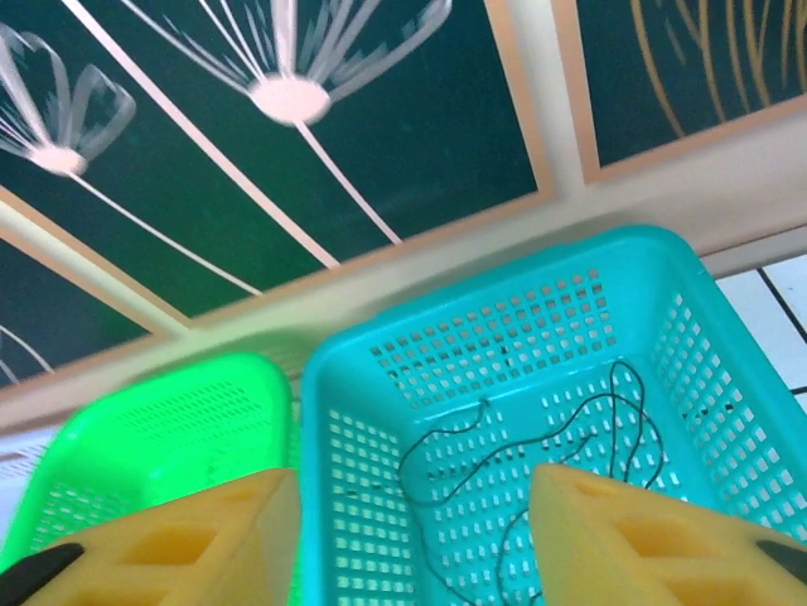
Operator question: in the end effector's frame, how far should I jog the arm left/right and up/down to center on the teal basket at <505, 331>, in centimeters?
7.0 right and 10.1 down
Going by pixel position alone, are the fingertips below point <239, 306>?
yes
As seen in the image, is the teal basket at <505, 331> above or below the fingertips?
above
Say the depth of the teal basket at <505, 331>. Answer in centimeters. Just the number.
35.6
